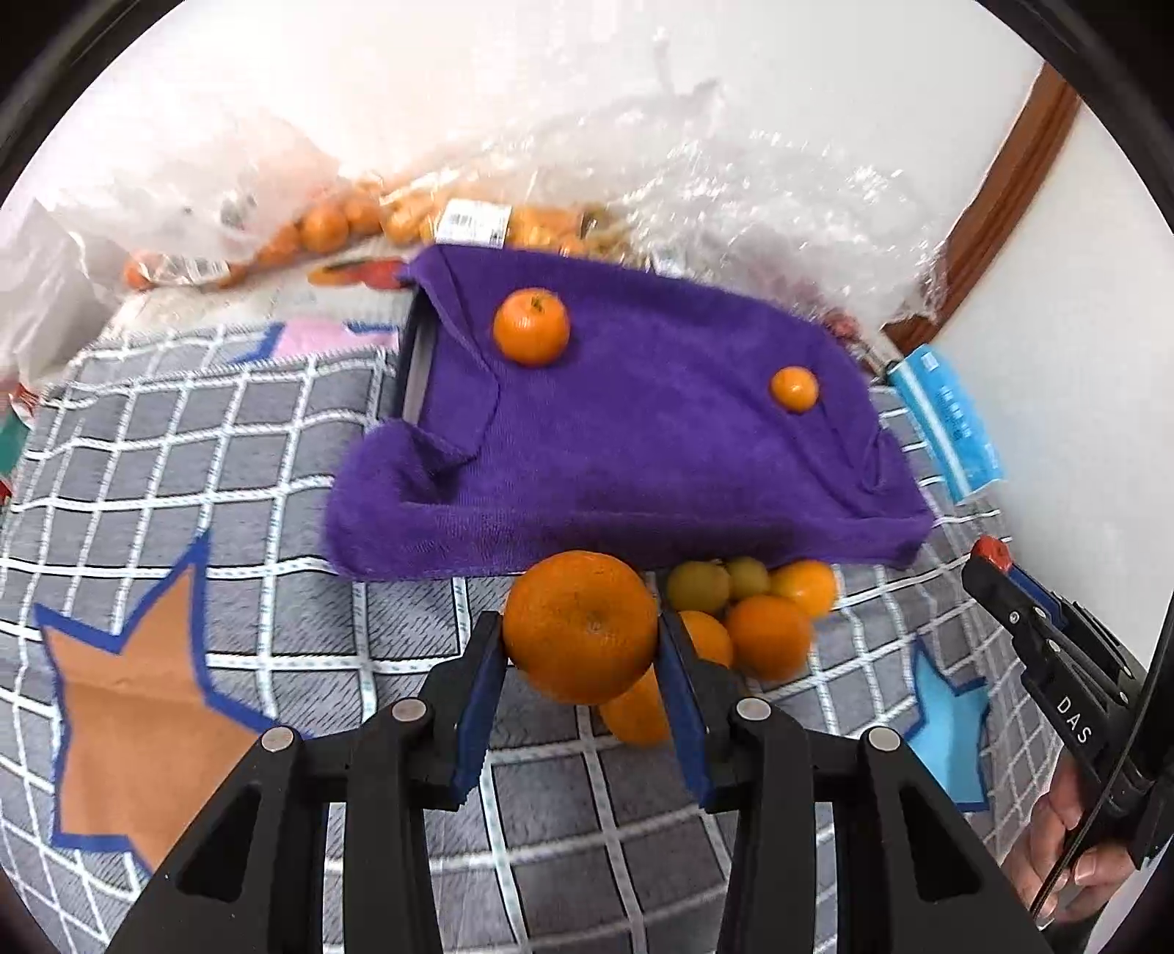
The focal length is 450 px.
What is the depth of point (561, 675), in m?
0.102
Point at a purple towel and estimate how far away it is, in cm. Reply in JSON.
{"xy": [650, 448], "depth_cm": 23.9}
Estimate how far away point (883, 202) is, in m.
0.226
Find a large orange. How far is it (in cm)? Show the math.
Position in the image: (580, 614)
Edge pixels: (527, 571), (636, 680)
Span in the image = √((636 − 527)² + (680 − 571)²) = 154 px
Physical span ≈ 3.9 cm
Depth = focal length × physical span ÷ span in the image = 450 × 3.9 ÷ 154 = 11.4 cm
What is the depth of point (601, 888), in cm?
12.1
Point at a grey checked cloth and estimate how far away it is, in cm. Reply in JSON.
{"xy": [580, 846], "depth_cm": 13.1}
